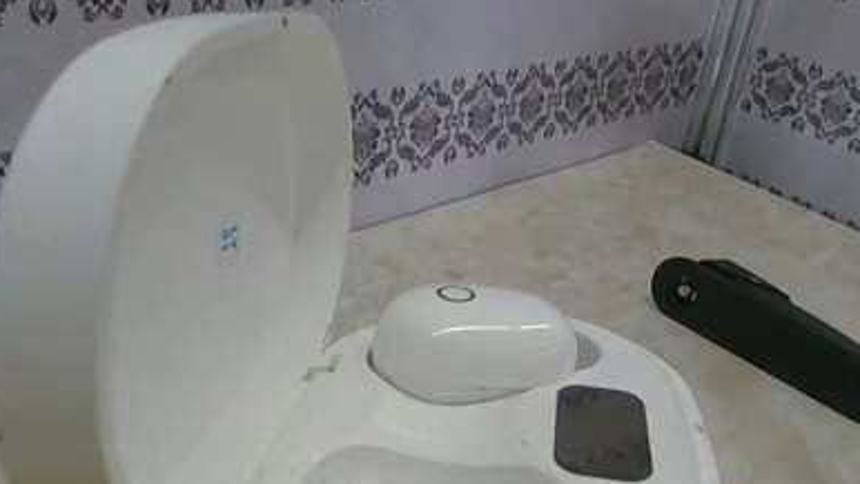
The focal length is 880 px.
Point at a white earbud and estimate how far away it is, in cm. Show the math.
Location: (448, 344)
Endpoints: (373, 344), (575, 344)
Size in the image = 575 - 373 = 202 px
Physical size ≈ 2.0 cm
Distance = focal length × physical size / size in the image = 880 × 2.0 / 202 = 8.7 cm
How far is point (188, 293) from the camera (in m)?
0.071
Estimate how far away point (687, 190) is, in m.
0.794
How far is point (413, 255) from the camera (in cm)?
61.9
